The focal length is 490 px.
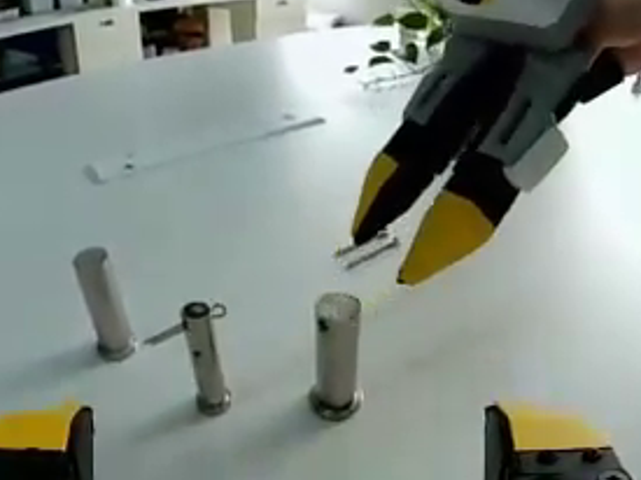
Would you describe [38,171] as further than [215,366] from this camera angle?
Yes

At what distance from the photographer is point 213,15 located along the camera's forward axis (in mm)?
3347

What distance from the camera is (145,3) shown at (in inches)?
110.12

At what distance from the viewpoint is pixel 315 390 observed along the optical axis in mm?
238

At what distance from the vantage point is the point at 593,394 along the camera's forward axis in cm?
23.6

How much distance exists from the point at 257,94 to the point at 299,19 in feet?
9.774

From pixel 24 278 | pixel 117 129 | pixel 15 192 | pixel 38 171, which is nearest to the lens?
pixel 24 278

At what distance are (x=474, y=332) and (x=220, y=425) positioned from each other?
15.6 centimetres

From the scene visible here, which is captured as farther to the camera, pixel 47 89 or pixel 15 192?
pixel 47 89

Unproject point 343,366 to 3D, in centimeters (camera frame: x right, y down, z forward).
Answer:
(1.1, 5.8, 21.9)

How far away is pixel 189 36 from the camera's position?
11.433 ft

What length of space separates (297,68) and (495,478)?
0.882 meters

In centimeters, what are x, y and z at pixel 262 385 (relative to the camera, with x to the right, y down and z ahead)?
(-3.0, 7.7, 25.2)

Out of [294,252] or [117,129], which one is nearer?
[294,252]

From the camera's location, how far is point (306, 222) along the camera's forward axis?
0.397 meters

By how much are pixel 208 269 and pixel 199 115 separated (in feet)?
1.205

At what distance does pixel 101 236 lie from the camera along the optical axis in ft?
1.230

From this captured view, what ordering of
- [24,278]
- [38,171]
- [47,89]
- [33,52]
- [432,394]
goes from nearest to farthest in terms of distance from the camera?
1. [432,394]
2. [24,278]
3. [38,171]
4. [47,89]
5. [33,52]

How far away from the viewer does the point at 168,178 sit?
0.467 meters

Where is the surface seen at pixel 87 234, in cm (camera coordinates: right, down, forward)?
(-19.2, -0.2, 37.7)

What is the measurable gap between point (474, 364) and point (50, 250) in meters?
0.321

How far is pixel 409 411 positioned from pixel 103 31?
9.472 ft

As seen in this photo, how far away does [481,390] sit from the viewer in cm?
24.7
